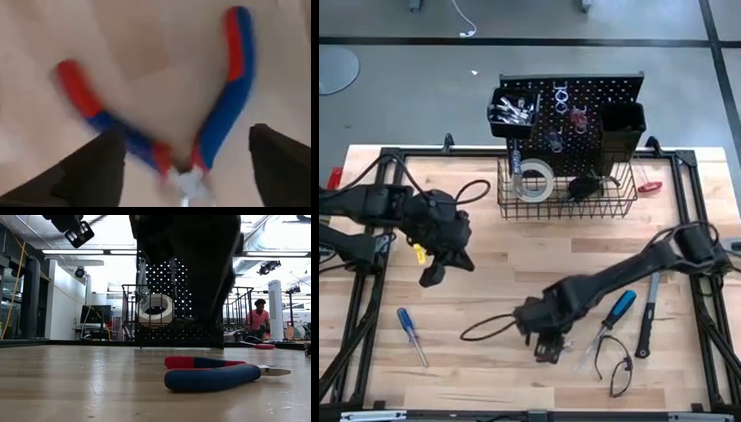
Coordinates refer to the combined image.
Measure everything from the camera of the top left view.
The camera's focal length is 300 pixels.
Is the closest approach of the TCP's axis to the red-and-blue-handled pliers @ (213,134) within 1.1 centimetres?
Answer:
no
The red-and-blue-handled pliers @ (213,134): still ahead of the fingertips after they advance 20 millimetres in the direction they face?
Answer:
yes
